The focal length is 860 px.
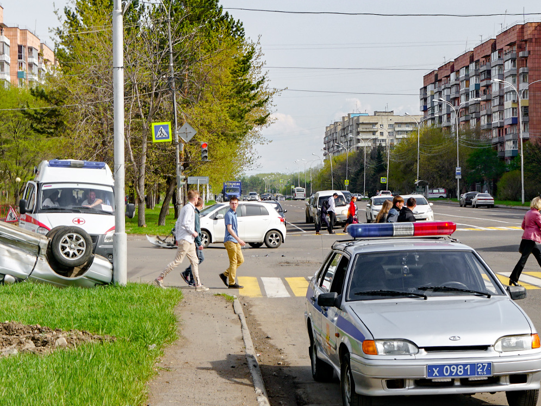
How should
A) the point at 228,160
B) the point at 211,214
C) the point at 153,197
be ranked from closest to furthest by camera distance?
the point at 211,214
the point at 228,160
the point at 153,197

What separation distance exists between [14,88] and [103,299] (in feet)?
204

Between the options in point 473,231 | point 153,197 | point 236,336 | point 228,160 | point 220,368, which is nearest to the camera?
point 220,368

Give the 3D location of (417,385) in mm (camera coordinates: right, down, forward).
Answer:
(1151, 1428, 6826)

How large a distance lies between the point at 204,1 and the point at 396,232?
40.9 meters

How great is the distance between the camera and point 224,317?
41.4ft

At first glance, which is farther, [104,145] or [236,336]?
[104,145]

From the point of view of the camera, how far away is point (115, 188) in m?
15.4

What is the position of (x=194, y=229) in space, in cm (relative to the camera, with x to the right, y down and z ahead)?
(-145, 51, 1633)

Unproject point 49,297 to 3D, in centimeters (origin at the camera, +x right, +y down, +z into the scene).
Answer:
(-330, 141, 1278)

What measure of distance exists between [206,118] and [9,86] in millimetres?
37599

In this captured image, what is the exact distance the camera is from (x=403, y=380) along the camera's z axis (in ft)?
22.2

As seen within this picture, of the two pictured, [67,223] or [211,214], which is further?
[211,214]

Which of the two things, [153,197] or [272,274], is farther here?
[153,197]

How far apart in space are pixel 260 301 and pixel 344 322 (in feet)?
27.4

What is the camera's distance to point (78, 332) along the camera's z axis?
9.98 metres

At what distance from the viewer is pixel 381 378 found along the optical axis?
22.1 feet

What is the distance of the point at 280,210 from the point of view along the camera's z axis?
3628cm

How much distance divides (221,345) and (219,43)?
3821 cm

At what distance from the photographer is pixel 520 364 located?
6.78m

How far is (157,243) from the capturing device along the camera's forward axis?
30.9 meters

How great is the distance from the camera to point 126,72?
4198 centimetres

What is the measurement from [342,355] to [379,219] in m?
12.3
